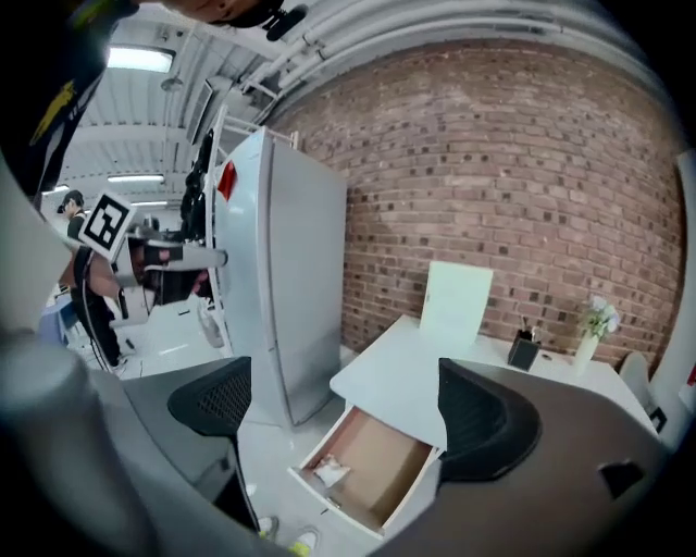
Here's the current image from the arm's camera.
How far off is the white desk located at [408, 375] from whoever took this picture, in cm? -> About 43.5 centimetres.
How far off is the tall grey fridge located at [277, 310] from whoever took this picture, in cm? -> About 60.0 centimetres.
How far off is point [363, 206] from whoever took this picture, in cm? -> About 88.8 centimetres.
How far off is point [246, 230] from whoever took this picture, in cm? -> About 50.8 centimetres.
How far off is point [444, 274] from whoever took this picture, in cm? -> About 59.4 centimetres.
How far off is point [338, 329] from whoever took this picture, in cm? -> About 101.3 centimetres.
